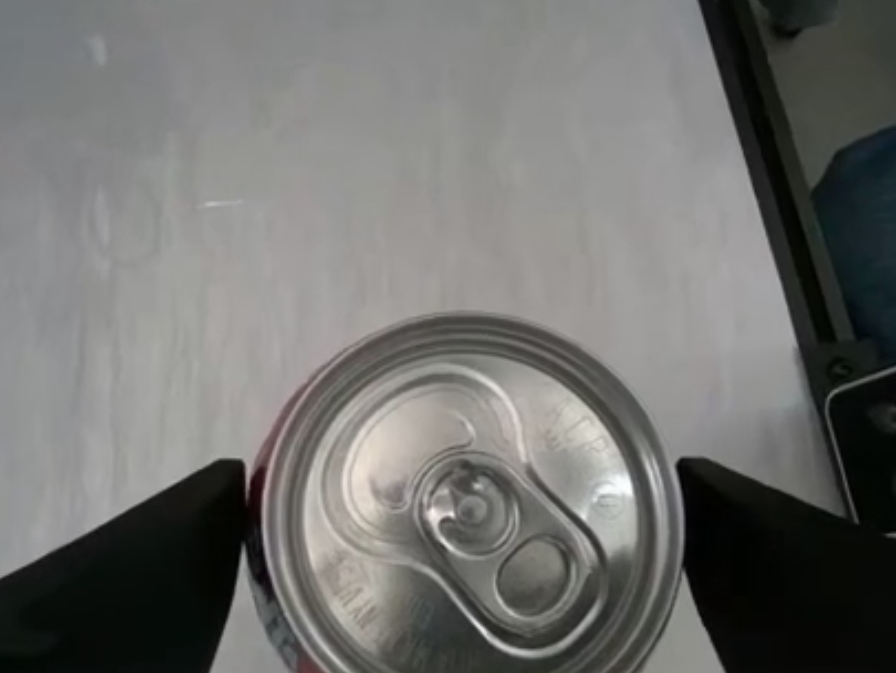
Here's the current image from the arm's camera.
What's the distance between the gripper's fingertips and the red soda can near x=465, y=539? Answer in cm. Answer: 2cm
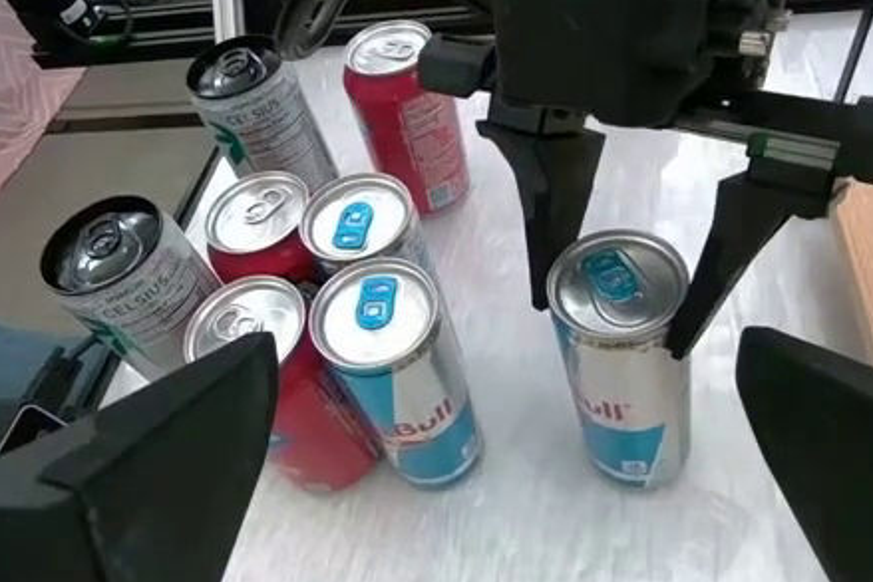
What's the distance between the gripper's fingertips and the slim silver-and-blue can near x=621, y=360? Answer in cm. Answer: 14cm
